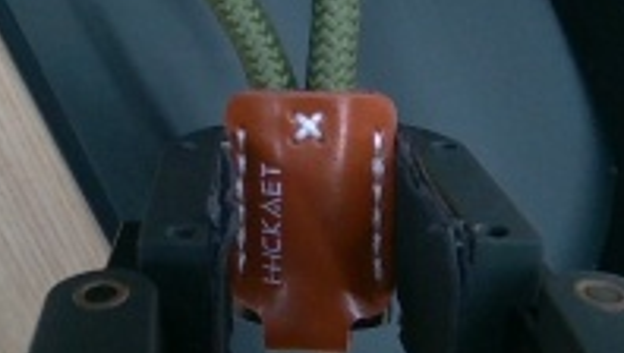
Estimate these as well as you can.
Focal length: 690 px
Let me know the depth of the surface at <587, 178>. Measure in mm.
223 mm
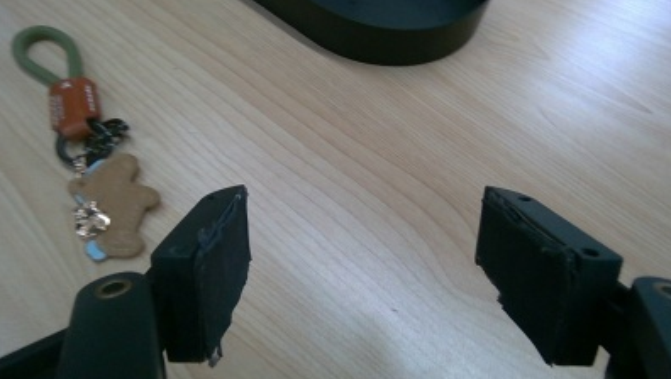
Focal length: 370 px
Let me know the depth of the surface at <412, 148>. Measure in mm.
215 mm
